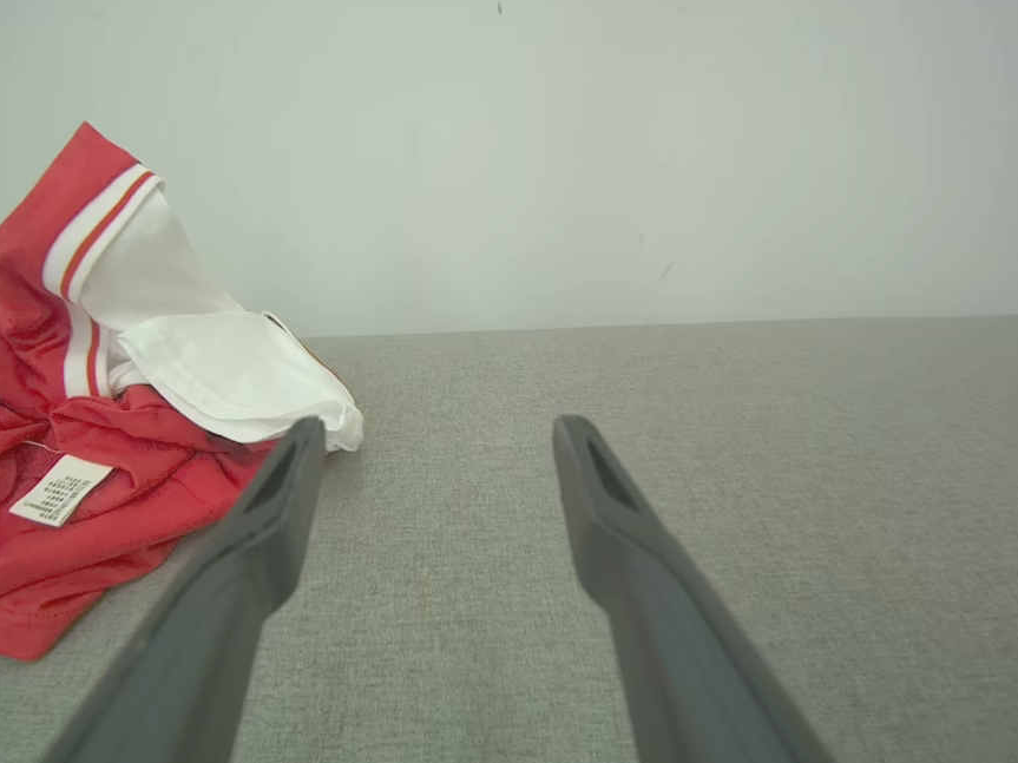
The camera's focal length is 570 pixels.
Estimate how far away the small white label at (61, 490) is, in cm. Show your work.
Actual size ≈ 3.2 cm
Edges: (32, 520), (90, 462)
Apparent size = √((90 − 32)² + (520 − 462)²) = 82 px
Depth = focal length × actual size ÷ apparent size = 570 × 3.2 ÷ 82 = 22.2 cm
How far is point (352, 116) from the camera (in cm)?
54.0
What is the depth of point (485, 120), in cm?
54.3
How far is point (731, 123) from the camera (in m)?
0.543
